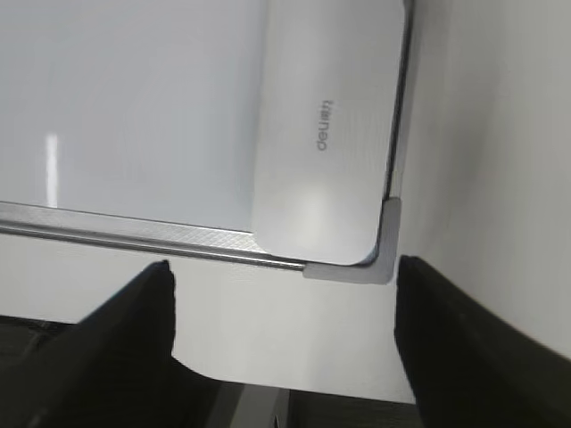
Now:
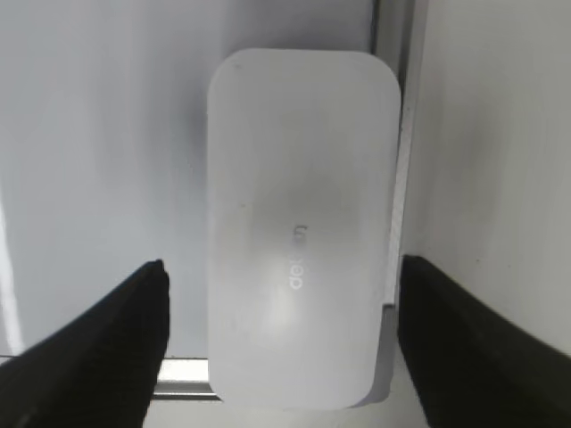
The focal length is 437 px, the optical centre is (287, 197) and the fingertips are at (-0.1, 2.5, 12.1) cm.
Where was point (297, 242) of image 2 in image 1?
[324, 113]
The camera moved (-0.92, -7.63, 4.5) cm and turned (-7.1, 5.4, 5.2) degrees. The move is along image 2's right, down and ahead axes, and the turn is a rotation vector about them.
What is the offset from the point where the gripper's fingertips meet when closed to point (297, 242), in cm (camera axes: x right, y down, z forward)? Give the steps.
Match in image 1: (324, 113)
Lens distortion: small
Corrected for the turn = (324, 113) rotated by (7.1, -5.4, -5.2) degrees = (273, 54)
Disparity in y = 54 - 242 = -188 px
Pixels from centre = 54 - 197 = -143 px
Depth = (focal length * move down - pixels from centre * move ahead) / disparity = (437 * (-7.63) - (-143) * 4.5) / (-188) = (-3334.31 - (-643.5)) / (-188) = -2690.81 / (-188) = 14.3 cm
Right of the camera = (x - centre x) * depth / focal length = (297 - 287) * 14.3 / 437 = 0.3 cm
Down from the camera = (y - centre y) * depth / focal length = (242 - 197) * 14.3 / 437 = 1.5 cm
Offset = (right, down, depth) - fingertips = (0.3, 1.5, 14.3) - (-0.1, 2.5, 12.1) = (0.4, -1.0, 2.2) cm
Is that point where the fingertips would close? no
